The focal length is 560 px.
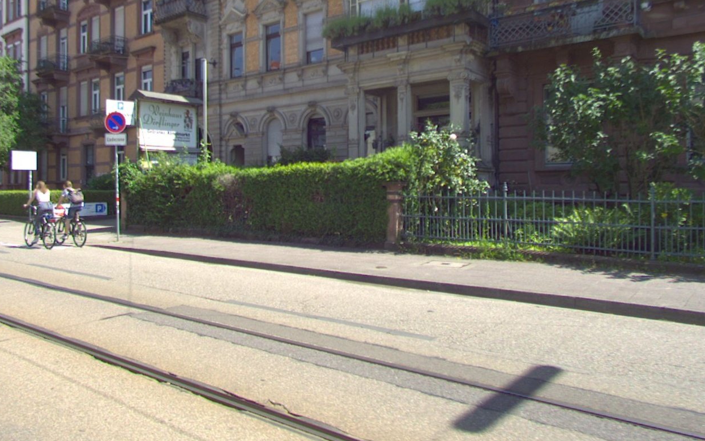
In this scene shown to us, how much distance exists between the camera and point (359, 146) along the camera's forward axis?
17.8 m

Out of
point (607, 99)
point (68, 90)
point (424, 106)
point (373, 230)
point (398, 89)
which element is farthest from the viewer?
point (68, 90)

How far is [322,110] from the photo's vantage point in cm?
2108

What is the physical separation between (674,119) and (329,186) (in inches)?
280

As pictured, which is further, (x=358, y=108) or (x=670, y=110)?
(x=358, y=108)

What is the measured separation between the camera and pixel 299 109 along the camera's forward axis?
21.7 meters

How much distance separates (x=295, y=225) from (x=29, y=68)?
30094 millimetres

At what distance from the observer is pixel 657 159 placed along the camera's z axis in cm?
1220

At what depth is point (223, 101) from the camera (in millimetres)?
24121

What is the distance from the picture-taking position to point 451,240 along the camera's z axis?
39.5 feet

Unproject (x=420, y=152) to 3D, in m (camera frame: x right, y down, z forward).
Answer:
(1.51, -1.50, 12.92)

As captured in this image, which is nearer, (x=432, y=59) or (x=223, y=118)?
(x=432, y=59)

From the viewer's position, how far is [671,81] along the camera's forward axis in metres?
10.2

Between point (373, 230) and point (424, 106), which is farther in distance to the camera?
point (424, 106)

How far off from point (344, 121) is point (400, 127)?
2.30 metres

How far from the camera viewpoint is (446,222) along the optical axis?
12.5m

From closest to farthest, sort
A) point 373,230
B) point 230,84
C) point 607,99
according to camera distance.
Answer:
1. point 607,99
2. point 373,230
3. point 230,84

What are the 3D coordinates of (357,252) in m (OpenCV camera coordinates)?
(0.08, 0.64, 11.85)

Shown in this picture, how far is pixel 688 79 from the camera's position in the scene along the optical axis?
972 cm

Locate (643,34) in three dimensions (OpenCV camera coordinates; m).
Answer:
(7.34, -4.59, 14.91)

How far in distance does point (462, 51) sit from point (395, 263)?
7.69 meters

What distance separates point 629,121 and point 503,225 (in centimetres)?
335

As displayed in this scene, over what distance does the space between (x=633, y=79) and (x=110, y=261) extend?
10.8m
